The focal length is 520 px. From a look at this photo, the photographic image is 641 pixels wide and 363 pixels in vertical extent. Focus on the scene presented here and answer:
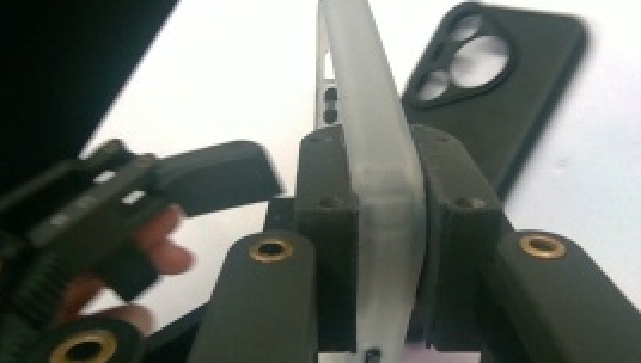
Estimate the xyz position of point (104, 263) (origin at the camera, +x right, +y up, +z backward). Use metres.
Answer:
(-0.073, -0.028, -0.178)

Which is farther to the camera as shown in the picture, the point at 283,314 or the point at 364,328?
the point at 364,328

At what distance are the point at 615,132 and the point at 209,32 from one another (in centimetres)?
33.6

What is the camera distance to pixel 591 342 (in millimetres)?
57

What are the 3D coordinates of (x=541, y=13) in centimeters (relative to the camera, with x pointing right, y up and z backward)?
(10.4, 7.9, -23.9)

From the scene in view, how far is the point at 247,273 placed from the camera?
70 mm

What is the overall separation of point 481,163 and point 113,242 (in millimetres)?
152

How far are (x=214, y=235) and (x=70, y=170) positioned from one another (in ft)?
0.51

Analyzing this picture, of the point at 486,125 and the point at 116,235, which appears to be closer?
the point at 116,235

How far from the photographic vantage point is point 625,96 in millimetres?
211

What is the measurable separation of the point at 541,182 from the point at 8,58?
27.48 inches

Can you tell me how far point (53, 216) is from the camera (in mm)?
177

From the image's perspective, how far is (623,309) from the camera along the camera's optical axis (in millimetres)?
62

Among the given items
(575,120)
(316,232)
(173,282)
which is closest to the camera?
(316,232)

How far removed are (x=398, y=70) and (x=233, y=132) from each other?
0.13m

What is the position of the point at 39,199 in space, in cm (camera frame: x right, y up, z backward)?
(-9.7, -0.6, -18.3)

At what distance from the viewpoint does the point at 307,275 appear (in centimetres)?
6.9

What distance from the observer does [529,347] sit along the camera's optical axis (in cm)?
6.3

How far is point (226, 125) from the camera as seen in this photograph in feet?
1.23

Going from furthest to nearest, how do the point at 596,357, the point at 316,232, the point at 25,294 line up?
the point at 25,294, the point at 316,232, the point at 596,357

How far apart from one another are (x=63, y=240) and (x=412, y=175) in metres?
0.13

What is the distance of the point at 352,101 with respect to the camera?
10.3 cm
